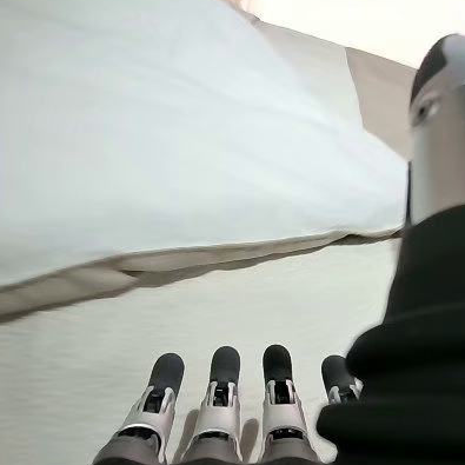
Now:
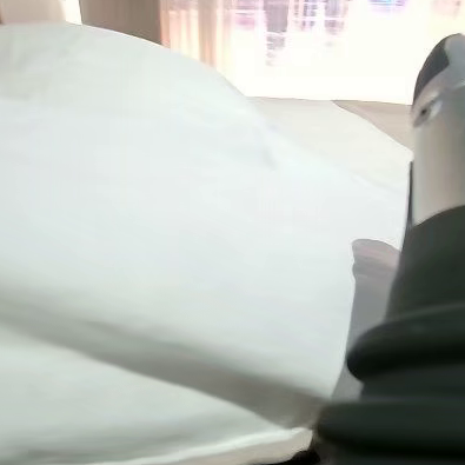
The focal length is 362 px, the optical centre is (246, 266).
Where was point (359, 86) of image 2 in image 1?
[392, 28]
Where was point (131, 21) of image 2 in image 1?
out of view
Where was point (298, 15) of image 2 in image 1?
out of view
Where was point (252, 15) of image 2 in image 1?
out of view
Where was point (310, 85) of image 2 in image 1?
[343, 13]
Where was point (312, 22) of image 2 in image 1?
out of view
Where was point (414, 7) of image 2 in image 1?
out of view
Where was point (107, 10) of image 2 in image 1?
out of view
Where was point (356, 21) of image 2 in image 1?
out of view
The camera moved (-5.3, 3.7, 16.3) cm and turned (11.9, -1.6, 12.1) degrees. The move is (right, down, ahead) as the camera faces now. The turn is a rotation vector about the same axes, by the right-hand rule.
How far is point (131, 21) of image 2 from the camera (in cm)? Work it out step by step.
Same point in image 1: out of view, so can't triangulate
Estimated depth ≈ 265.6 cm
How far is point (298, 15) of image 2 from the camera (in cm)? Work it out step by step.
Same point in image 1: out of view, so can't triangulate
Estimated depth ≈ 268.1 cm
